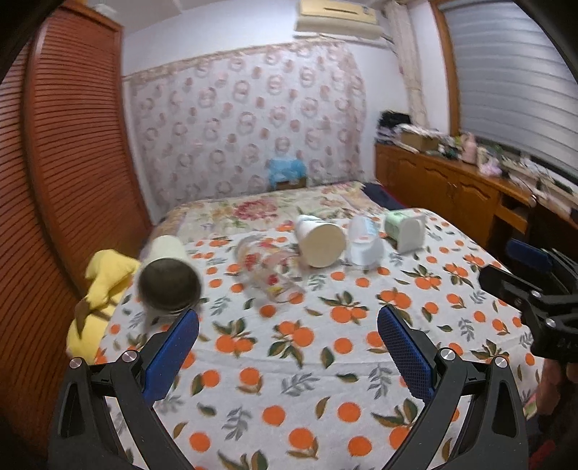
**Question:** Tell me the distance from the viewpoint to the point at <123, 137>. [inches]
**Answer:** I'd estimate 34.7in.

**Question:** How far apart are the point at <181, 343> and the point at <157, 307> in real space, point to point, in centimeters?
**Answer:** Around 22.4cm, point to point.

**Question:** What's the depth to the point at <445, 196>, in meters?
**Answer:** That's 1.295m.

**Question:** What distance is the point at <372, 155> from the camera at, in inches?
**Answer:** I'd say 85.6in.

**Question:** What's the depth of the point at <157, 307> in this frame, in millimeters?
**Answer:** I'd say 264mm.

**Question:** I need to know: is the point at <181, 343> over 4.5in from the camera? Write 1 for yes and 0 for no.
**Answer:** 0

